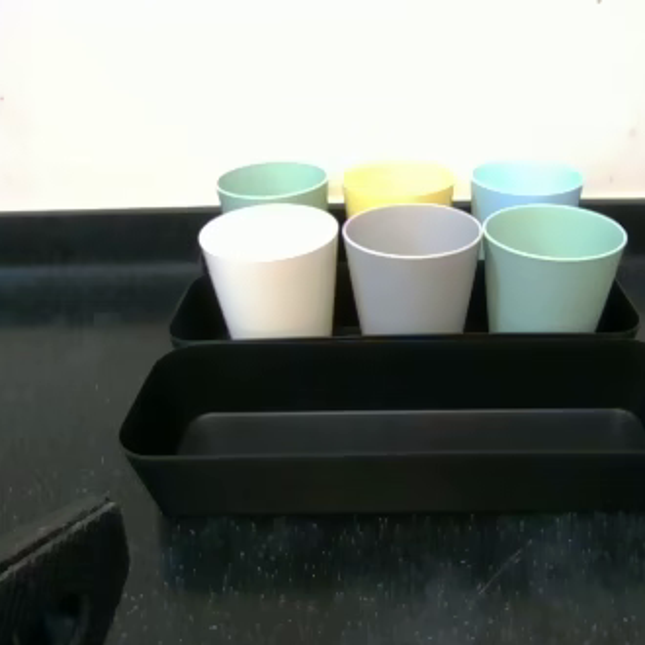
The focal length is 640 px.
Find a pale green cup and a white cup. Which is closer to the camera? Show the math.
Pale green cup: at (552, 284), depth ≈ 32.3 cm
White cup: at (253, 231), depth ≈ 35.7 cm
Comparison: 32.3 < 35.7
Answer: pale green cup
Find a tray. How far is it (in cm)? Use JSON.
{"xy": [481, 421], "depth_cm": 34.2}
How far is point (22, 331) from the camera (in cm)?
43.4
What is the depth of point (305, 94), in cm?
44.6
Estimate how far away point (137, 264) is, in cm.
51.0
